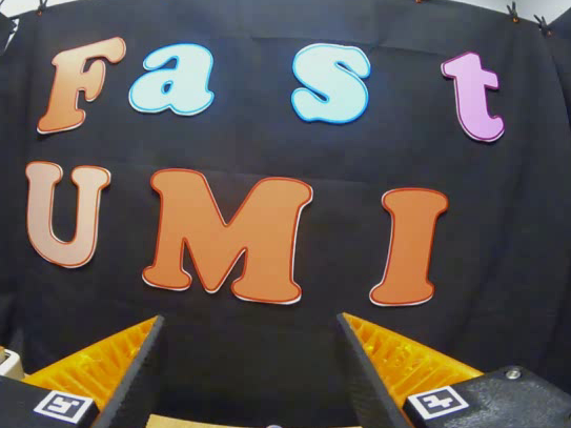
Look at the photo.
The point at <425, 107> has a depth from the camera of 72.5 centimetres.
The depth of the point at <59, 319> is 74.4 centimetres.
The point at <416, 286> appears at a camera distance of 70.4 centimetres.
